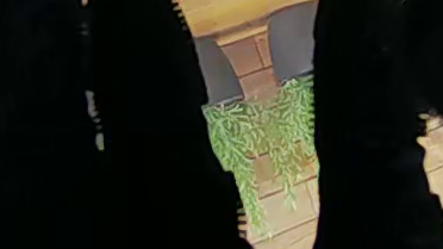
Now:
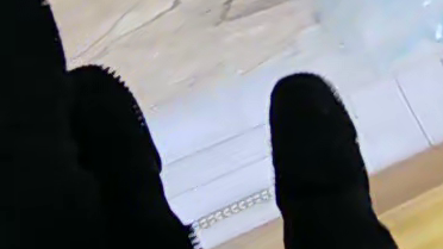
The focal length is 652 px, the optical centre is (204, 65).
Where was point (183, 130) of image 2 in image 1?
out of view
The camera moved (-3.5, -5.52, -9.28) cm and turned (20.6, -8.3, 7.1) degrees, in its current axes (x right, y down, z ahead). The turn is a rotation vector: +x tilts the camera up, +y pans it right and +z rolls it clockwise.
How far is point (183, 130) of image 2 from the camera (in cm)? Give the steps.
Same point in image 1: out of view, so can't triangulate
Estimated depth ≈ 54.3 cm
